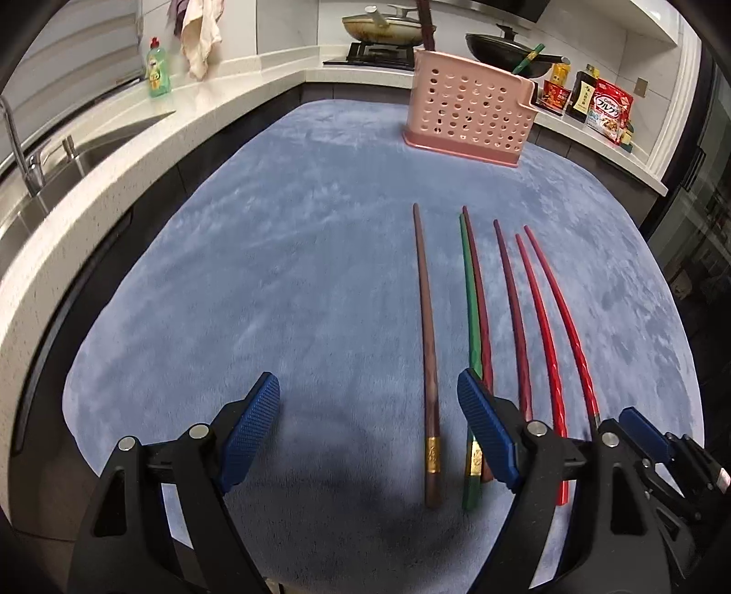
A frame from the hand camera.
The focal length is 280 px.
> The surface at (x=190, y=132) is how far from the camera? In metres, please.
0.274 m
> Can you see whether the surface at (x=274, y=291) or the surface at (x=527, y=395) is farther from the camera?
the surface at (x=274, y=291)
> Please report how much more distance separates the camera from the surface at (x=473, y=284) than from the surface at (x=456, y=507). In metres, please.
0.089 m
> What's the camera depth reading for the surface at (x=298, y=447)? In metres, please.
0.130 m
